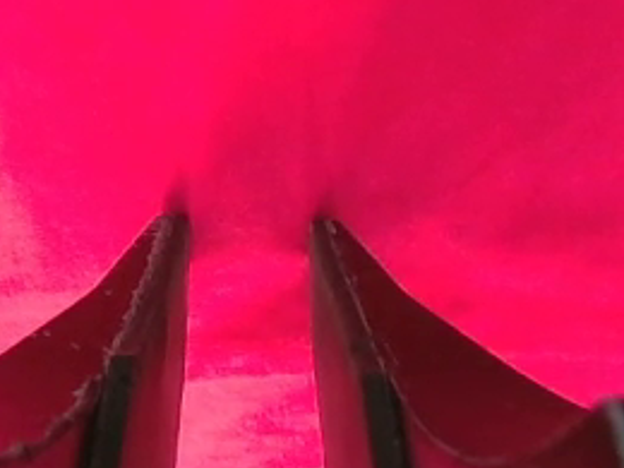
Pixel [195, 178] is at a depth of 13.9 cm.
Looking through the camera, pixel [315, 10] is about 12.0 cm away.
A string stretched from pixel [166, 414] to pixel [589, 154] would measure 6.9 cm.
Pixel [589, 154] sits 13.6 cm from the camera.
